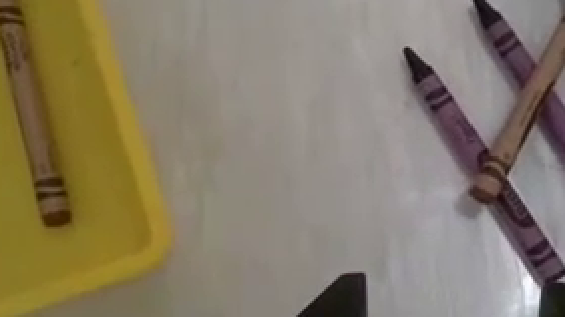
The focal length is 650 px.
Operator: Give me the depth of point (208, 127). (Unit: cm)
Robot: Roughly 22.9cm.
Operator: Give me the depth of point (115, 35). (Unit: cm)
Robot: Roughly 24.3cm.
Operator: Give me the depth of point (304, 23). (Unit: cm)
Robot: Roughly 23.7cm.
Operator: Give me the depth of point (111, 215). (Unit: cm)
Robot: Roughly 22.2cm.
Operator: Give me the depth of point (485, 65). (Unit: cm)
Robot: Roughly 22.3cm.
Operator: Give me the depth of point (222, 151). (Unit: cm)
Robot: Roughly 22.6cm.
